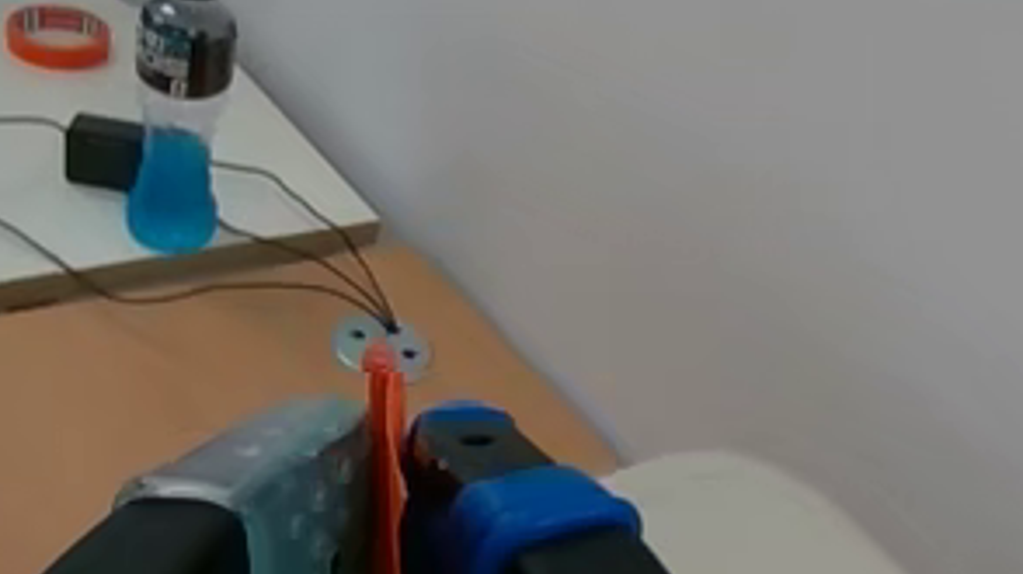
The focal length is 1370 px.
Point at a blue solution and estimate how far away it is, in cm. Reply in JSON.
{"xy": [168, 203], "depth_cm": 103.5}
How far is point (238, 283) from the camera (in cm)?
104.6
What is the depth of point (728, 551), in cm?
61.7
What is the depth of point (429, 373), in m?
1.01
